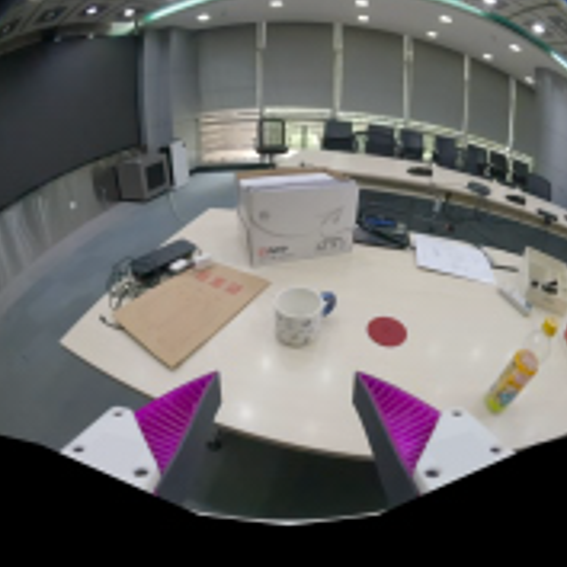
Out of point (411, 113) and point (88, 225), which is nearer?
point (88, 225)

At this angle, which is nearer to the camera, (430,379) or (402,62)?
(430,379)

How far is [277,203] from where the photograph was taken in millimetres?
687

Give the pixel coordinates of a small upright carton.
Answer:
(546, 283)

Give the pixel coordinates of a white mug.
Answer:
(305, 315)

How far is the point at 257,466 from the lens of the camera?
985 millimetres

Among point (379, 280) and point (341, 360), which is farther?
point (379, 280)

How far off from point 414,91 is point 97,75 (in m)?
5.40

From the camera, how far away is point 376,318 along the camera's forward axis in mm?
606

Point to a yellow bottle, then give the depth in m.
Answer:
[510,382], 0.331 m

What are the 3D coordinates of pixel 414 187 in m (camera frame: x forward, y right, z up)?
(1.767, 0.942, 0.682)

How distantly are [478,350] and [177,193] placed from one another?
4.15 m

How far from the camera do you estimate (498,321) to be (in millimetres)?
568

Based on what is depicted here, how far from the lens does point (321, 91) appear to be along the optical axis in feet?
13.78

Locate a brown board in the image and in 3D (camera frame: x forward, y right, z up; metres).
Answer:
(187, 312), at (0.617, -0.221, -0.067)

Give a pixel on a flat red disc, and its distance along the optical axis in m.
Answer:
[389, 331], 0.572 m

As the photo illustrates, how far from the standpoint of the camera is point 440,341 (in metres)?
0.54

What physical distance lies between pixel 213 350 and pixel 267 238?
340 mm

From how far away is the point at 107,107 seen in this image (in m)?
2.72

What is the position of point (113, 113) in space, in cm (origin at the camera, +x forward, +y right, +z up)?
(289.0, -247.7, 240.5)

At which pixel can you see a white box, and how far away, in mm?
(296, 219), 728 mm

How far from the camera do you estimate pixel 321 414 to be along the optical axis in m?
0.42

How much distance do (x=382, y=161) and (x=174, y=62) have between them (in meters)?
3.92
